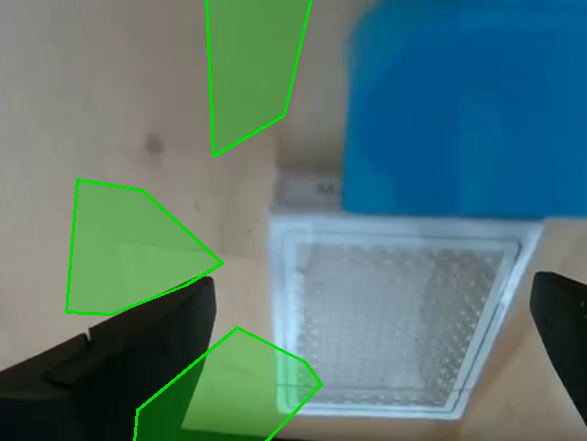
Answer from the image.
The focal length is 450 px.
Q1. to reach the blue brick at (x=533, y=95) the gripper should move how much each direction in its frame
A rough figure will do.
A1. 1 inch to the right, 2 inches up, 1 inch back

